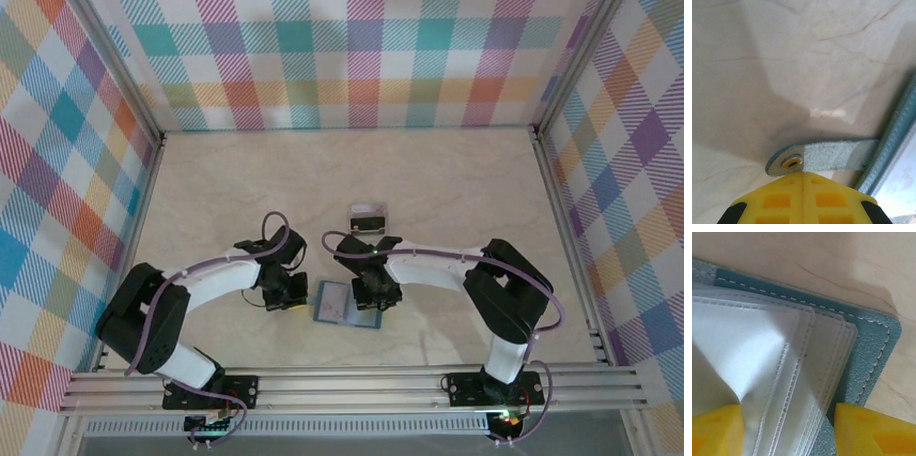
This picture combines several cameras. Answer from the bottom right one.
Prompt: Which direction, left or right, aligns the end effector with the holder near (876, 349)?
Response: right

